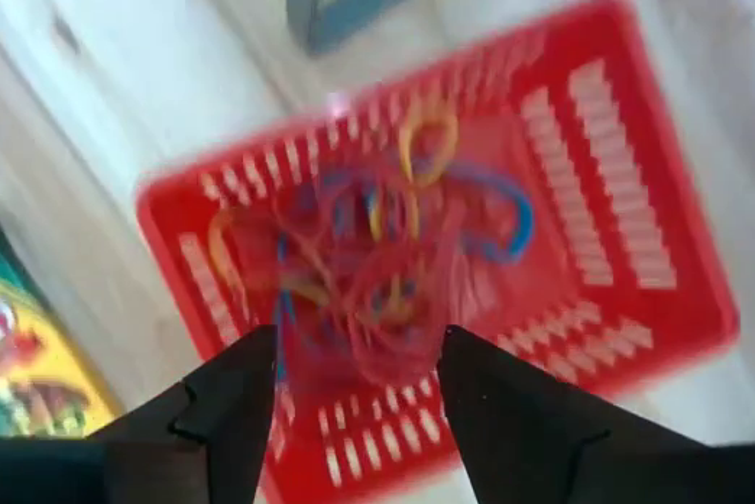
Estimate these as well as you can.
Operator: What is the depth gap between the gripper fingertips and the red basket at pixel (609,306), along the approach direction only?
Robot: 67mm
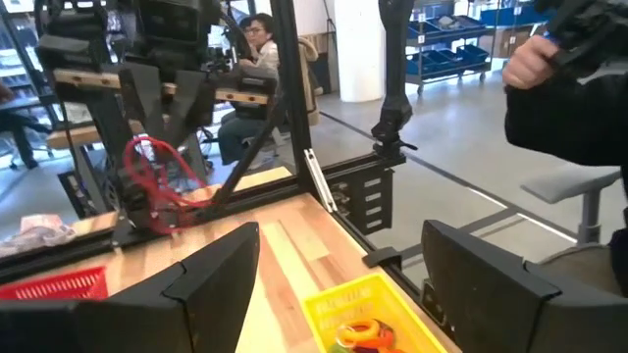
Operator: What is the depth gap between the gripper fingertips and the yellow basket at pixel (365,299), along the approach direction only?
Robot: 242mm
